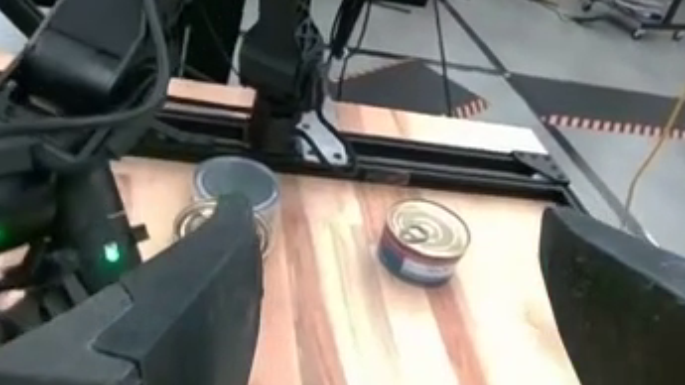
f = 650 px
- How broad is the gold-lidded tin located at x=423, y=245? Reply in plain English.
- 7.8 cm wide.
